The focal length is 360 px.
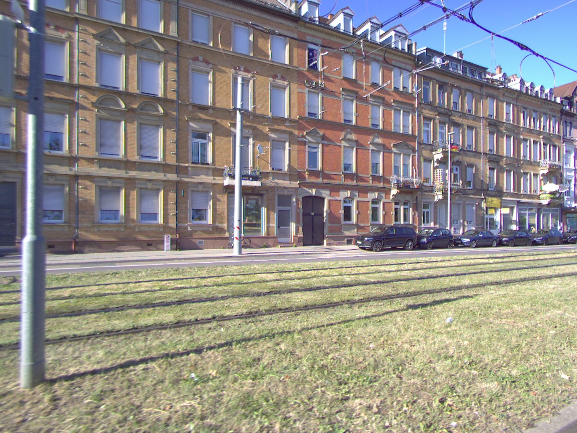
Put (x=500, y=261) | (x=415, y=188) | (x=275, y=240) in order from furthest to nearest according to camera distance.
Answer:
1. (x=415, y=188)
2. (x=275, y=240)
3. (x=500, y=261)

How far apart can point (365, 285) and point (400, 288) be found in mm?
795

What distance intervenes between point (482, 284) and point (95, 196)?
19.6m

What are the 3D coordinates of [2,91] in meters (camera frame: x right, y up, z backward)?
(-2.29, 0.96, -2.93)

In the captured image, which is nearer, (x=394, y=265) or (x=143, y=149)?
(x=394, y=265)

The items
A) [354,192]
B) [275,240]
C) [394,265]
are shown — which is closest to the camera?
[394,265]

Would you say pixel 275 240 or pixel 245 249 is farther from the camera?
pixel 275 240

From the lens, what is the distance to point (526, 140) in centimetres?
3942

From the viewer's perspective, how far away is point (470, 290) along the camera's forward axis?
277 inches

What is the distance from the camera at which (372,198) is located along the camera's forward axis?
30541mm

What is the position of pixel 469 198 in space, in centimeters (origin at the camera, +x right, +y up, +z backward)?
(1800, 171, -3469)

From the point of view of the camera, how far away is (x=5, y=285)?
8.10 meters

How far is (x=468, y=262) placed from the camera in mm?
12101

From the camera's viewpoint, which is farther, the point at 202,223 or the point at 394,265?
the point at 202,223

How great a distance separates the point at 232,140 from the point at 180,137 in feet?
11.4

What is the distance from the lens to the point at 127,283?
829cm

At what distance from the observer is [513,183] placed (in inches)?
1497

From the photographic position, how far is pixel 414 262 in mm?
12452

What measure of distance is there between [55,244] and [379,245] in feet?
64.8

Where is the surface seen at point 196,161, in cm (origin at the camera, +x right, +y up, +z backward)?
(-574, 330, -2244)

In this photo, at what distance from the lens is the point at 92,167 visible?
19904mm

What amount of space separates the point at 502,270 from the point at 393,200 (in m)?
23.7

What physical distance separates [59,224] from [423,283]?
62.5ft
